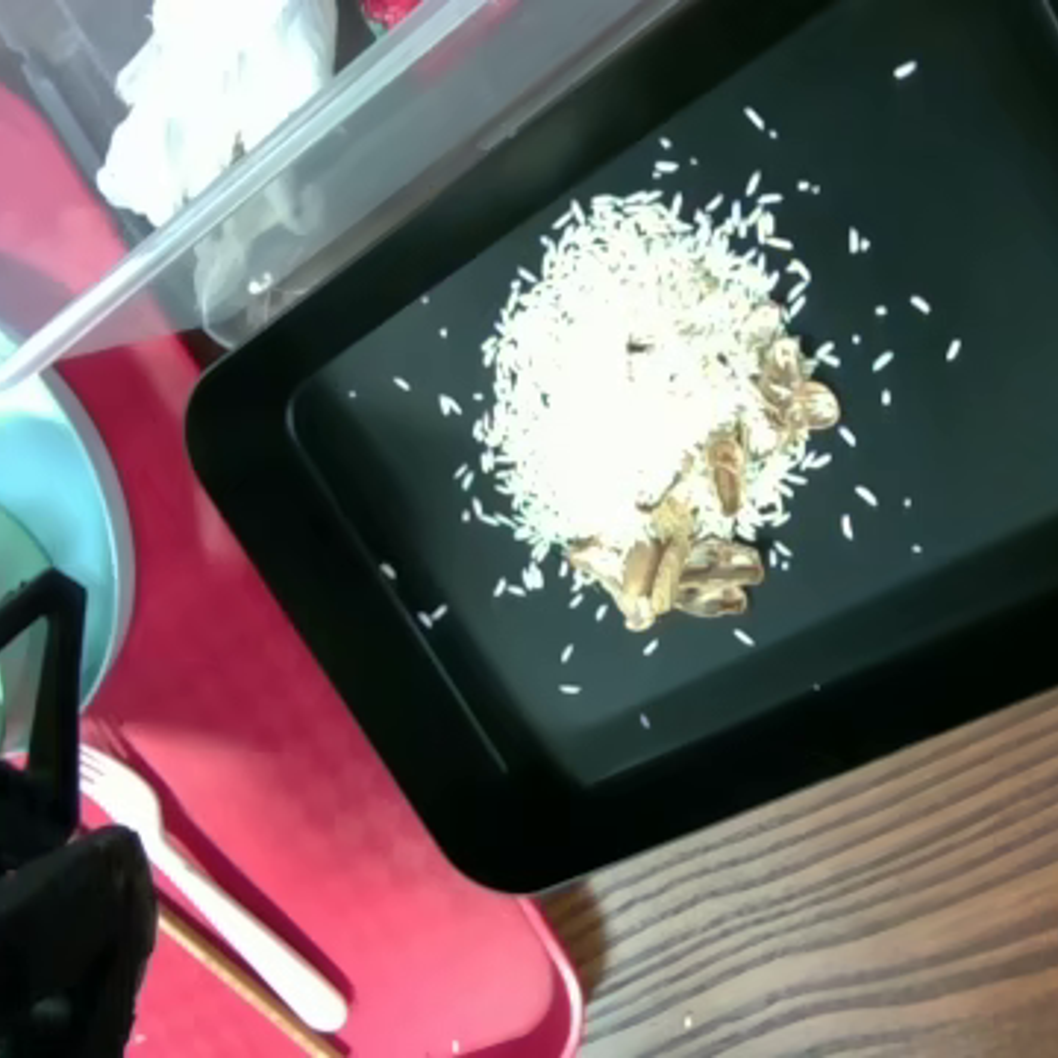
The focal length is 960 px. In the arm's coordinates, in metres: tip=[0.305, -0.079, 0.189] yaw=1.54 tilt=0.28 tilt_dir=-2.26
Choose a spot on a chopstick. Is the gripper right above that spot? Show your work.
Chopstick: pixel (195, 950)
Spot straight below the gripper: (761, 480)
Offset right in the image ≈ -0.220 m
Offset up in the image ≈ -0.208 m
Image right, in the arm's axes = (cos(yaw), sin(yaw)) = (cos(1.54), sin(1.54)) = (0.031, 1.000)
Image up, in the arm's axes = (-sin(yaw), cos(yaw)) = (-1.000, 0.031)
Move = offset right * image right + offset up * image up = -0.220 * (0.031, 1.000) + (-0.208) * (-1.000, 0.031) = (0.201, -0.226) m
New position = tip + move = (0.305, -0.079) + (0.201, -0.226) = (0.506, -0.305) m
Distance to move = sqrt(0.201^2 + (-0.226)^2) = 0.302 m
Lined up (within 0.02 m)? 0.302 >= 0.02, so no
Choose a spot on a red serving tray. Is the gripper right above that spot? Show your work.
Red serving tray: pixel (295, 821)
Spot straight below the gripper: (761, 480)
Offset right in the image ≈ -0.170 m
Offset up in the image ≈ -0.142 m
Image right, in the arm's axes = (cos(yaw), sin(yaw)) = (cos(1.54), sin(1.54)) = (0.031, 1.000)
Image up, in the arm's axes = (-sin(yaw), cos(yaw)) = (-1.000, 0.031)
Move = offset right * image right + offset up * image up = -0.170 * (0.031, 1.000) + (-0.142) * (-1.000, 0.031) = (0.137, -0.174) m
New position = tip + move = (0.305, -0.079) + (0.137, -0.174) = (0.442, -0.253) m
Distance to move = sqrt(0.137^2 + (-0.174)^2) = 0.221 m
Lined up (within 0.02 m)? 0.221 >= 0.02, so no
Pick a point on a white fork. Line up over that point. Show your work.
White fork: pixel (119, 789)
Spot straight below the gripper: (761, 480)
Offset right in the image ≈ -0.243 m
Offset up in the image ≈ -0.137 m
Image right, in the arm's axes = (cos(yaw), sin(yaw)) = (cos(1.54), sin(1.54)) = (0.031, 1.000)
Image up, in the arm's axes = (-sin(yaw), cos(yaw)) = (-1.000, 0.031)
Move = offset right * image right + offset up * image up = -0.243 * (0.031, 1.000) + (-0.137) * (-1.000, 0.031) = (0.129, -0.247) m
New position = tip + move = (0.305, -0.079) + (0.129, -0.247) = (0.434, -0.326) m
Distance to move = sqrt(0.129^2 + (-0.247)^2) = 0.279 m
Lined up before moving (within 0.02 m)? 0.279 >= 0.02, so no
